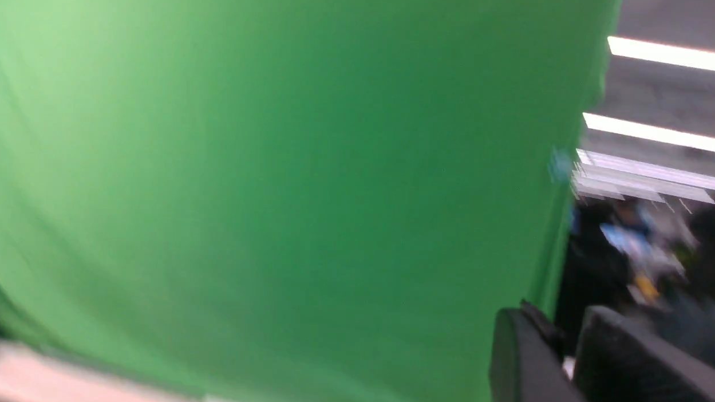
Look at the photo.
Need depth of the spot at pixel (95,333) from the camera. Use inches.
From the viewpoint of this photo, the spot at pixel (95,333) is 29.9 inches away.
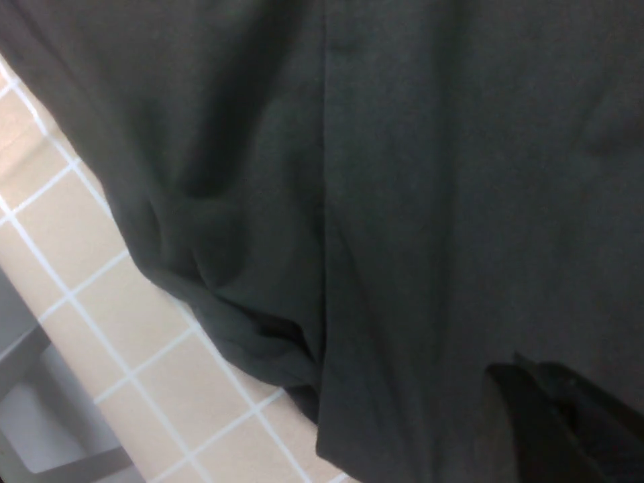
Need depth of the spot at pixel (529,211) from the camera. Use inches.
From the viewpoint of this photo, the spot at pixel (529,211) is 10.0 inches away.
